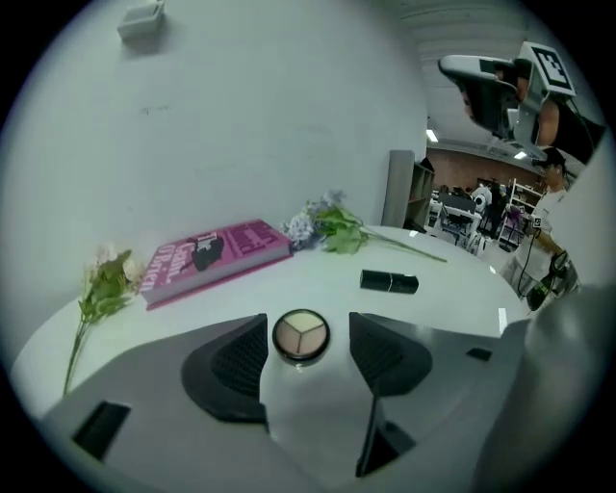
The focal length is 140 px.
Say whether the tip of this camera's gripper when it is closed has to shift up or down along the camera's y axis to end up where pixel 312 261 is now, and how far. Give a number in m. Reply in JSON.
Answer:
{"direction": "up", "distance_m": 0.027}

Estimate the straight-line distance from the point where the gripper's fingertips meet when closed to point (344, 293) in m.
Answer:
0.069

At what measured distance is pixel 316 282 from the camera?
0.187 meters

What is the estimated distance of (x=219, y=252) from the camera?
20.1 cm

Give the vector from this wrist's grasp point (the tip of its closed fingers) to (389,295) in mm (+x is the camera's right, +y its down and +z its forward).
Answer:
(93, 9, 51)

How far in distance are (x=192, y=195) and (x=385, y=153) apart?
83.2 centimetres

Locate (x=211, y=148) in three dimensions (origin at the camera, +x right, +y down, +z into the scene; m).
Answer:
(-0.199, -0.200, 0.233)

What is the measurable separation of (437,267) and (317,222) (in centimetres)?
22.9

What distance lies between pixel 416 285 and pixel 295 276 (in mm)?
157

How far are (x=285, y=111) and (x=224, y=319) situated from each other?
450mm

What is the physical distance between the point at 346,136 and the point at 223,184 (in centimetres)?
43.6

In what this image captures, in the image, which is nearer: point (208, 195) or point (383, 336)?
point (383, 336)

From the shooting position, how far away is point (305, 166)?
1.270 feet

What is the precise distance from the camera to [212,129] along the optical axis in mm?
217

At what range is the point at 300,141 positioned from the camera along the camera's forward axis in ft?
1.138

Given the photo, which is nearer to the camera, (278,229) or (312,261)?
(312,261)

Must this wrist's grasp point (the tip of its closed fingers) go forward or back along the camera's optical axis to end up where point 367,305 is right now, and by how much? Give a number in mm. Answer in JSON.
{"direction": "forward", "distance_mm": 40}

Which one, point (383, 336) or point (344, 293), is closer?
point (383, 336)

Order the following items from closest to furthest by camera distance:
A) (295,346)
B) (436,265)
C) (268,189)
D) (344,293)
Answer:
(295,346), (344,293), (436,265), (268,189)

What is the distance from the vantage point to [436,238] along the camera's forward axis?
12.03 inches

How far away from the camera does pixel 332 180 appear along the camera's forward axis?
0.469 m

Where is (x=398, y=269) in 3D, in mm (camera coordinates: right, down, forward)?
(143, 38, 205)

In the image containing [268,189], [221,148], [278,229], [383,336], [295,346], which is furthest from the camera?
[278,229]

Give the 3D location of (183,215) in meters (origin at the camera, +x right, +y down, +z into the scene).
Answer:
(-0.260, -0.063, 0.245)

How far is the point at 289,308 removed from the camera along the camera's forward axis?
0.151 meters

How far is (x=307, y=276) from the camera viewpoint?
0.197 m

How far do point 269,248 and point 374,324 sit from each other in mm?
178
